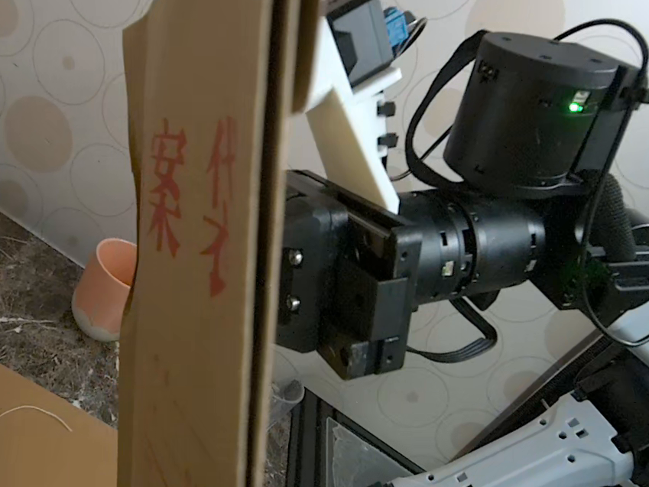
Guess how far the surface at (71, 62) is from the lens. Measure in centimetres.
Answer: Its depth is about 64.7 cm.
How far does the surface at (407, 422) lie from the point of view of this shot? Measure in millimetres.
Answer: The camera is 842 mm from the surface at (407, 422).
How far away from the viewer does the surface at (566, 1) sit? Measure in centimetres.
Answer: It's 63.3 cm away.
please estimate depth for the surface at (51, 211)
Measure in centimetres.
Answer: Roughly 72.2 cm from the viewpoint.
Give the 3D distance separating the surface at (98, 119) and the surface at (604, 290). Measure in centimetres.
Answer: Approximately 62.3 cm.
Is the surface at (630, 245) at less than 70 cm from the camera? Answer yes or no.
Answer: Yes.
